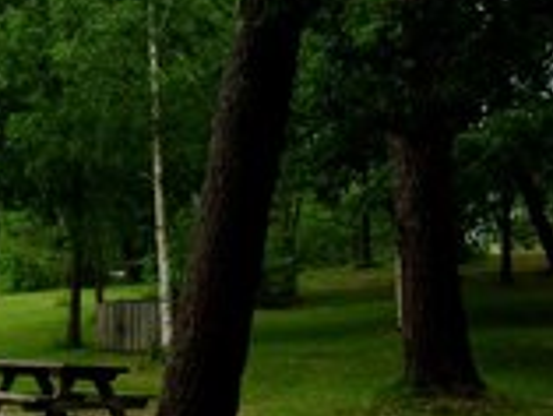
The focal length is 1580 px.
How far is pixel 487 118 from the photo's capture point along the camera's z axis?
788 inches

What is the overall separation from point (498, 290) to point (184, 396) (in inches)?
966

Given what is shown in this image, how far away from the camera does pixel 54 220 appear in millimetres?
26392

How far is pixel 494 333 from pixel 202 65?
21.4 ft

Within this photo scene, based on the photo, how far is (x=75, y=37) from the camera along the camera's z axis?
21.3 meters

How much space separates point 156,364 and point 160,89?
4335 mm

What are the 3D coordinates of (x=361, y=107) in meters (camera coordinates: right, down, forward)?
(0.56, -0.67, 10.60)

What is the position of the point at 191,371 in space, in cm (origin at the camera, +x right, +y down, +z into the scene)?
(-49, 94, 920)

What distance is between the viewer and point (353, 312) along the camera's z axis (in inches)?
1211

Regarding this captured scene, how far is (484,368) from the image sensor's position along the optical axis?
19.7 metres

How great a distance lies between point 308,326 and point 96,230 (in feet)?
14.7

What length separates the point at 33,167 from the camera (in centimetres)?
2373

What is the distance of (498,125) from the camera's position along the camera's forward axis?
19294 mm

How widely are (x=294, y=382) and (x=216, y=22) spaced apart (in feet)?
16.8

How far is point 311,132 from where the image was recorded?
22.6 m

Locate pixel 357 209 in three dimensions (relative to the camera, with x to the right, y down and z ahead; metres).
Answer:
(1.39, 0.02, 27.87)

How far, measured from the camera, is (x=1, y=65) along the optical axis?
23545mm
